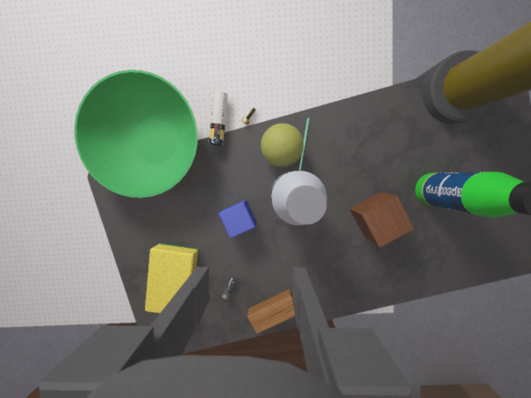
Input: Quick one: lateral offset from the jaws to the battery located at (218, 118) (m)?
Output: left by 0.058 metres
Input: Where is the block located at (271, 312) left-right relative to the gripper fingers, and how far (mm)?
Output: right by 15 millimetres
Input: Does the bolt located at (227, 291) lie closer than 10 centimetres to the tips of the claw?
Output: no
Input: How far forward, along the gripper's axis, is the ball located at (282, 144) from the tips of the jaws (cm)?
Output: 16.3 centimetres
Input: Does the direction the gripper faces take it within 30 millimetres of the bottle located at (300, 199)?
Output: no
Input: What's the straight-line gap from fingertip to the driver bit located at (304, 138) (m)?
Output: 0.252 metres
